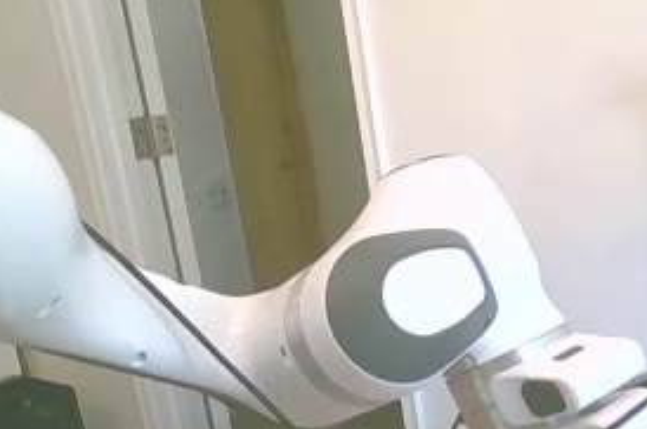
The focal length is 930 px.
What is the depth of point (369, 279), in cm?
49.7
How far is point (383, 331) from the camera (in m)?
0.495
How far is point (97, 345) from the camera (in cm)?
51.7
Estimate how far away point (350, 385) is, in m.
0.517
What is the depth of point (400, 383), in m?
0.510
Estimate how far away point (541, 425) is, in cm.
55.8
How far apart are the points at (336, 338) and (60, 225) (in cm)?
14.7
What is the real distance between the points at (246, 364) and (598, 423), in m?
0.218
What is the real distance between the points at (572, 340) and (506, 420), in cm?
6.8
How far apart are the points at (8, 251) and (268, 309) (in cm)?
18.2
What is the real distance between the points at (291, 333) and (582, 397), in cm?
16.8
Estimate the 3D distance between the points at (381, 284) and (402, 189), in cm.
8.8
